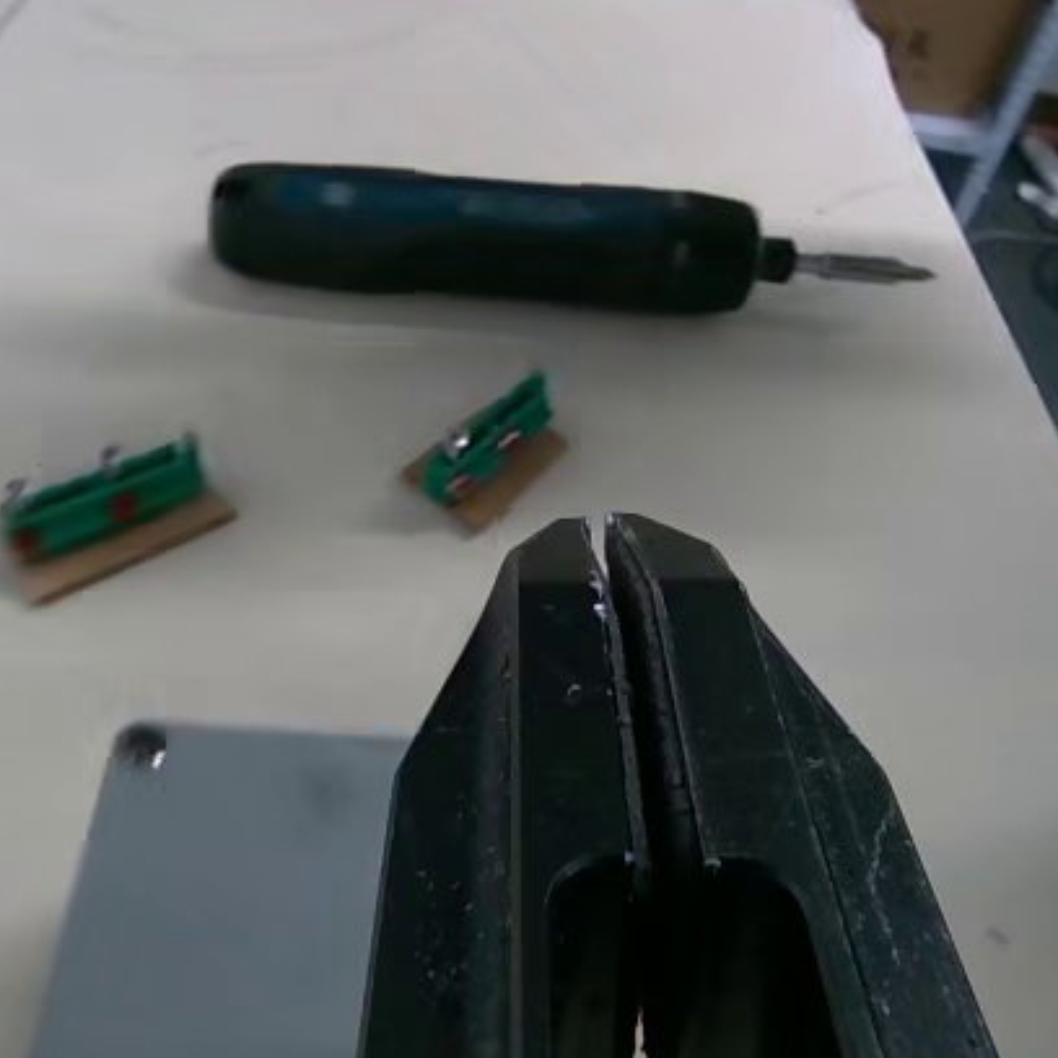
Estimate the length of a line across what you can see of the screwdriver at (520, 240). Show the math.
Real size ≈ 24.8 cm
Edges: (210, 219), (921, 268)
Apparent size = √((921 - 210)² + (268 - 219)²) = 713 px
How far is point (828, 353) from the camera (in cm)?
33.5
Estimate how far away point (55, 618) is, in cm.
23.6
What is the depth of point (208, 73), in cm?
39.4
